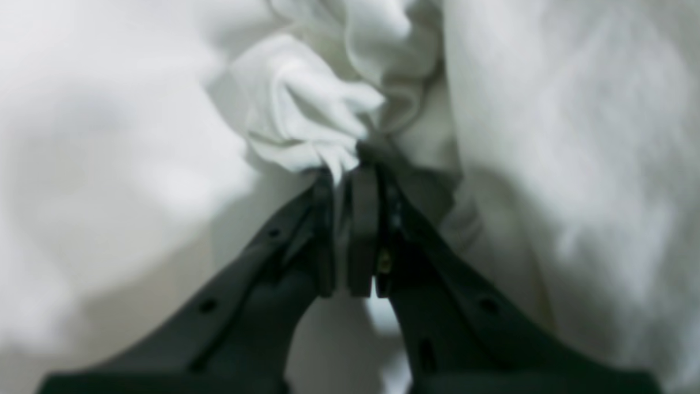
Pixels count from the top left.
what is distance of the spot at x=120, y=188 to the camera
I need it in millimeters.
I'd estimate 110 mm.
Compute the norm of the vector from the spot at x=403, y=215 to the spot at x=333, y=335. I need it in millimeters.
Around 51 mm, point to point.
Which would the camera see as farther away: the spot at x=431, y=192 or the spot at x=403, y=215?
Probably the spot at x=431, y=192.
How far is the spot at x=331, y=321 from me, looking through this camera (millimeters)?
It's roughly 109 mm from the lens.
